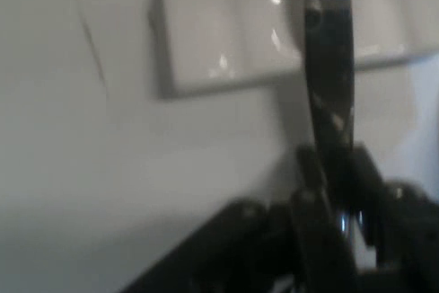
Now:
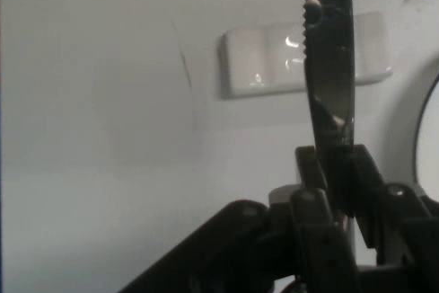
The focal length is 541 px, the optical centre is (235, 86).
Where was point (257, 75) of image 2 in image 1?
[220, 57]
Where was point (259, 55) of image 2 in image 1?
[222, 21]
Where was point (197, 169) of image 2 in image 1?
[122, 223]
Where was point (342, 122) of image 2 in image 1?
moved
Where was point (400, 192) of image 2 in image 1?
on the gripper
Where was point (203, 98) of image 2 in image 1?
[127, 99]
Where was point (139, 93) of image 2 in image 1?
[13, 96]
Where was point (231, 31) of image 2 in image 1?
out of view
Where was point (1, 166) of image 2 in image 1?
out of view
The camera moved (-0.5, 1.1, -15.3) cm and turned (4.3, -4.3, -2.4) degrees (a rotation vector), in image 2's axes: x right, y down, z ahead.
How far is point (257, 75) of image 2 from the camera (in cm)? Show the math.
Same point in image 1: (220, 57)
Lens distortion: small
Without the rotation = (220, 57) rotated by (-4.3, 4.3, 2.4) degrees = (261, 98)
Disparity in y = 98 - 75 = 23 px
Pixels from centre = 98 - 86 = 12 px
Depth = (focal length × move down - pixels from centre × move ahead) / disparity = (541 × 1.1 - 12 × (-15.3)) / 23 = (595.1 - (-183.6)) / 23 = 778.7 / 23 = 33.9 cm
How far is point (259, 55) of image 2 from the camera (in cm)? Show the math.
Same point in image 1: (222, 21)
Lens distortion: small
Without the rotation = (222, 21) rotated by (-4.3, 4.3, 2.4) degrees = (264, 62)
Disparity in y = 62 - 55 = 7 px, too small to triangulate
Estimated depth ≈ 34.7 cm
